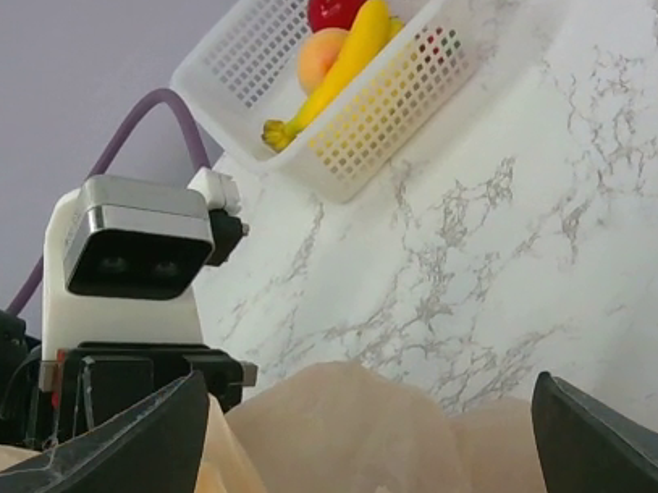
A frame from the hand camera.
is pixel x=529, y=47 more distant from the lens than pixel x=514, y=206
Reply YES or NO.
YES
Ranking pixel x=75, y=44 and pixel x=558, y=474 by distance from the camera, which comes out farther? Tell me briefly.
Comparing pixel x=558, y=474 and pixel x=75, y=44, the more distant object is pixel x=75, y=44.
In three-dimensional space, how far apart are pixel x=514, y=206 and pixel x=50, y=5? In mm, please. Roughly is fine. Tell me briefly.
The distance from pixel x=514, y=206 to pixel x=50, y=5 is 578 millimetres.
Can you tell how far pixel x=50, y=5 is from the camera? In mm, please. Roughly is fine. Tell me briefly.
The camera is separated from pixel x=50, y=5 by 754 millimetres.
